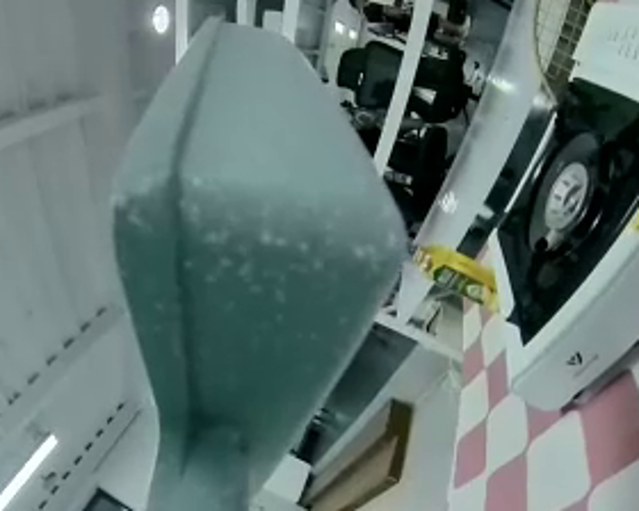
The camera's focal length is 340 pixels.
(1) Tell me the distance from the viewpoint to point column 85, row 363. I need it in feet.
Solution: 8.1 feet
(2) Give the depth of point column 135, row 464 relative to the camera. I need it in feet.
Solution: 10.1 feet
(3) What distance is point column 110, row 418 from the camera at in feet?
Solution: 10.8 feet
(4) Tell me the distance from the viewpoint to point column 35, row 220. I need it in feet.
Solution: 5.7 feet
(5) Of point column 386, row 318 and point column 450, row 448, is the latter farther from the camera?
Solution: yes
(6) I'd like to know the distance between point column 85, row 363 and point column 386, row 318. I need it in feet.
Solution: 8.3 feet
